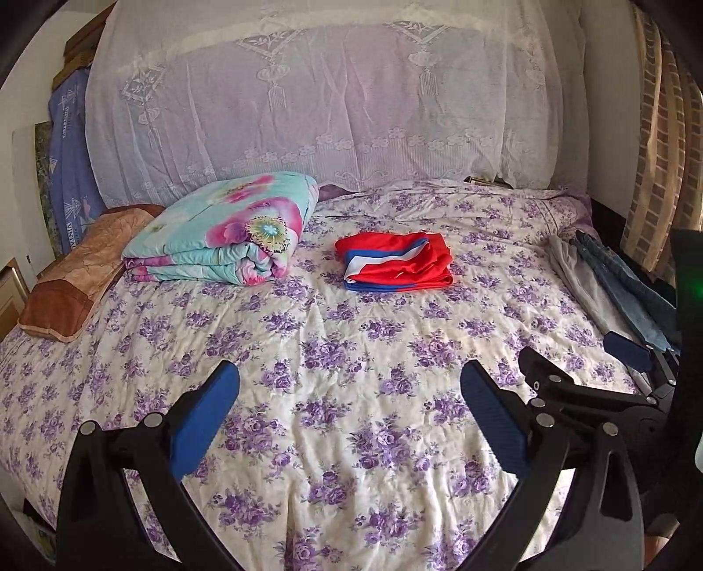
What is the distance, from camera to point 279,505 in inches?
7.72

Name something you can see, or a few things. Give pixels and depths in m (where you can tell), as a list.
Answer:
- lace mosquito net [330, 96]
- brown pillow [78, 280]
- floral bed sheet [351, 350]: 0.385 m
- folded floral quilt [227, 229]: 0.473 m

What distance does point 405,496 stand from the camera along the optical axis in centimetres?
21.2

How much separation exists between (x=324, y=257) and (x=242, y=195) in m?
0.27

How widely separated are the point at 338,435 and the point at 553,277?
23.97 inches

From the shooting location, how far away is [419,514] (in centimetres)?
19.3

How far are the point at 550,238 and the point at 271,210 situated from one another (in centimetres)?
76.1

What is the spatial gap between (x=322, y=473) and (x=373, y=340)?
21.2 cm

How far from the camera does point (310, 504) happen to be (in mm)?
207

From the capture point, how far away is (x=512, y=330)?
0.40m

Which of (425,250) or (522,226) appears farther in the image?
(522,226)

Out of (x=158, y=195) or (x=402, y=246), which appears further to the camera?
(x=158, y=195)

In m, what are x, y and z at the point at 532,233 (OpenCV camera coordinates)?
(0.537, -0.164, 0.651)

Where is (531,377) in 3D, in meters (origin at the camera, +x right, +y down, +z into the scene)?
(0.101, 0.049, 0.119)

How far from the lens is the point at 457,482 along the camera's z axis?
0.22m

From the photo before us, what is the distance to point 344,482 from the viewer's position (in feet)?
0.76

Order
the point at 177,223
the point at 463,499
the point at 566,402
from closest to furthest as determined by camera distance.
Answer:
the point at 566,402
the point at 463,499
the point at 177,223

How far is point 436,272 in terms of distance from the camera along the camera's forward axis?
50.3 cm
